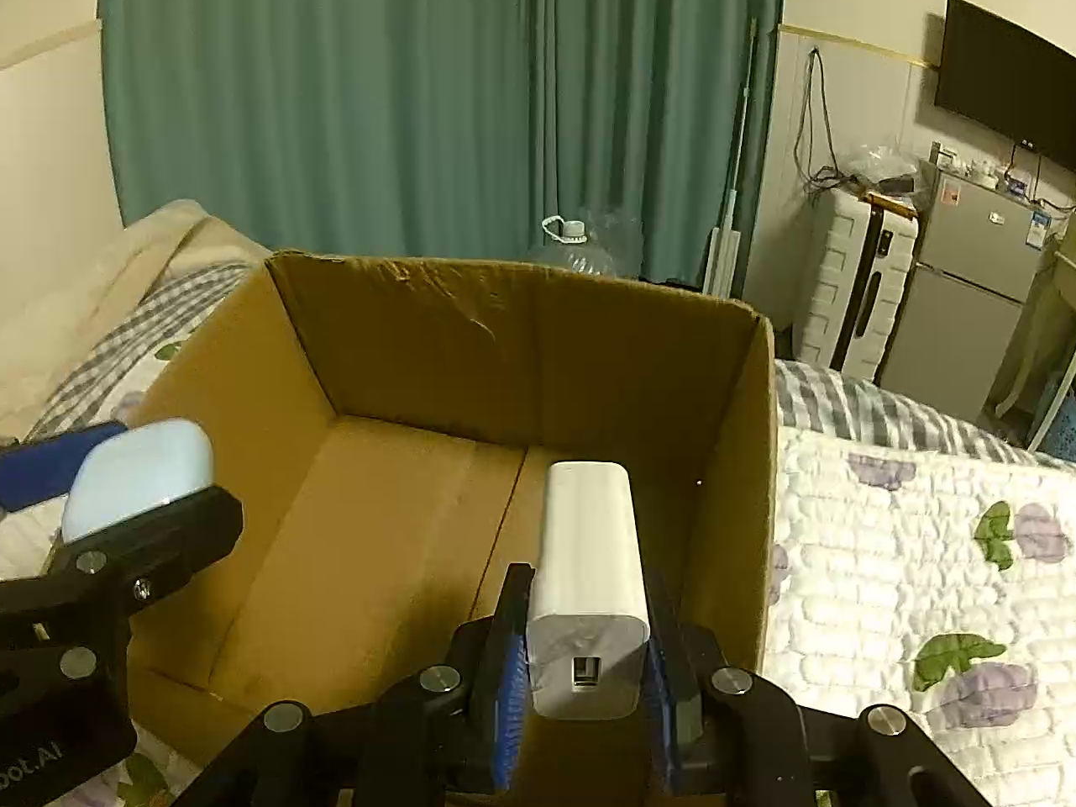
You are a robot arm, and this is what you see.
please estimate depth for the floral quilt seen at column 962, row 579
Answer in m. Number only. 0.213
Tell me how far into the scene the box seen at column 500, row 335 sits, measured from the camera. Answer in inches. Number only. 8.1
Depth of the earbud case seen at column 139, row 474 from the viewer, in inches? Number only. 3.8
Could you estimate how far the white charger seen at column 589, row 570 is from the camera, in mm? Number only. 99
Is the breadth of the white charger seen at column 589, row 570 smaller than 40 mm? yes
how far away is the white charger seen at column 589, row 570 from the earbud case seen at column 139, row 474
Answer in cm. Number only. 11.5
